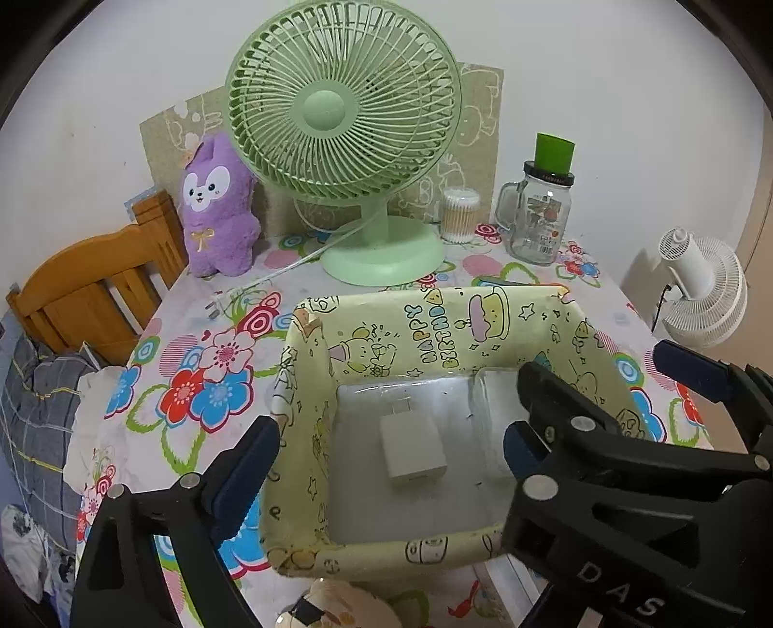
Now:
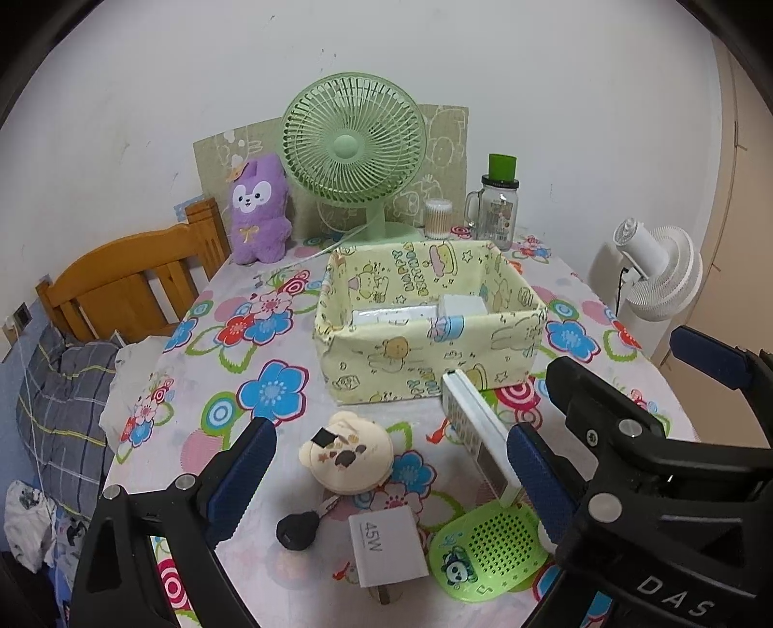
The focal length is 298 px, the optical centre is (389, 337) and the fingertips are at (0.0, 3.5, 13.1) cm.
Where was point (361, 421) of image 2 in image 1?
[356, 592]
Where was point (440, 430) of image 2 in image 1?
[468, 600]
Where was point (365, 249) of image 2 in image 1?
[356, 303]
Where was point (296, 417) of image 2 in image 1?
[264, 567]
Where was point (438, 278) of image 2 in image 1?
[478, 344]
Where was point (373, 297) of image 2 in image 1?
[370, 371]
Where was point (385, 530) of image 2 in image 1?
out of view
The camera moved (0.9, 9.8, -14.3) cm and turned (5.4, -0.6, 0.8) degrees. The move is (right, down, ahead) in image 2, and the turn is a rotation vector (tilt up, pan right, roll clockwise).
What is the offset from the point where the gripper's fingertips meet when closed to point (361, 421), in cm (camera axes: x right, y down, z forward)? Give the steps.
In image 1: (356, 592)
Lens distortion: too large to triangulate
Depth by eye ≈ 26.2 cm
Right of the camera ≈ -2.6 cm
Down from the camera ≈ 7.6 cm
From the fingertips = (right, down, depth) - fingertips = (-2.6, 7.6, 26.2) - (0.0, 3.5, 13.1) = (-2.6, 4.1, 13.1) cm
Would the fingertips close on that exact spot? no
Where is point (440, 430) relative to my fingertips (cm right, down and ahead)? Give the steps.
In image 1: (468, 600)
Lens distortion: too large to triangulate
Depth by eye ≈ 26.0 cm
Right of the camera ≈ 4.7 cm
Down from the camera ≈ 8.4 cm
From the fingertips = (right, down, depth) - fingertips = (4.7, 8.4, 26.0) - (0.0, 3.5, 13.1) = (4.7, 4.9, 12.9) cm
Would the fingertips close on that exact spot? no
